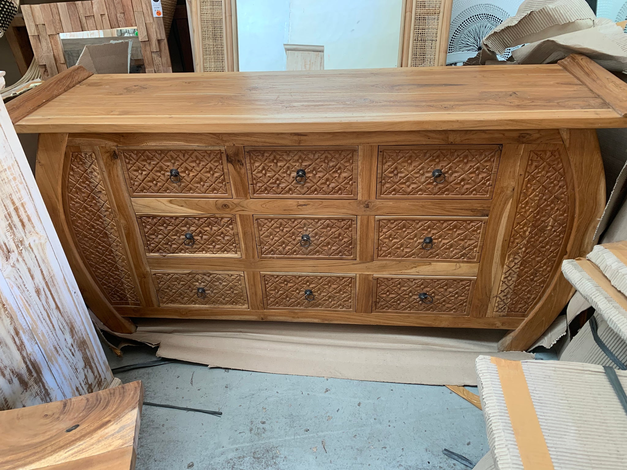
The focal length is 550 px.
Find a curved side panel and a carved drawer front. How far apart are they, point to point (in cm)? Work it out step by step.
Curved side panel: pixel (576, 234), depth: about 181.1 cm
Carved drawer front: pixel (437, 172), depth: about 175.1 cm
Offset across the image: about 51.1 cm
Depth offset = 181.1 - 175.1 = 6.0 cm
Distance = sqrt(offset across the image^2 + depth offset^2) = sqrt(51.1^2 + 6.0^2) = 51.5 cm
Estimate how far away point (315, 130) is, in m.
1.66
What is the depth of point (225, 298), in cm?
211.7
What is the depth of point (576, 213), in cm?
177.5
